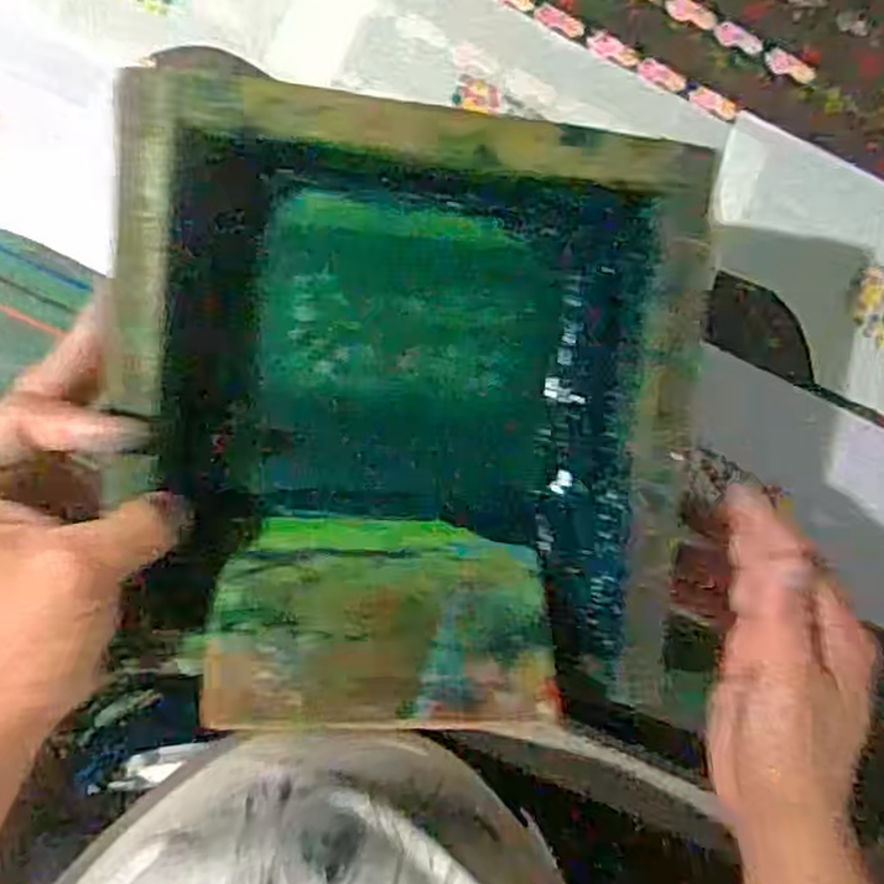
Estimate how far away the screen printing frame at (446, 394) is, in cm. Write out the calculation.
Opposite edges: (409, 103), (409, 727)
Actual size ~ 27.6 cm
Size in pixels = 727 - 103 = 624 px
Focal length ~ 870 px
Distance = focal length * actual size / size in pixels = 870 * 27.6 / 624 = 38.5 cm
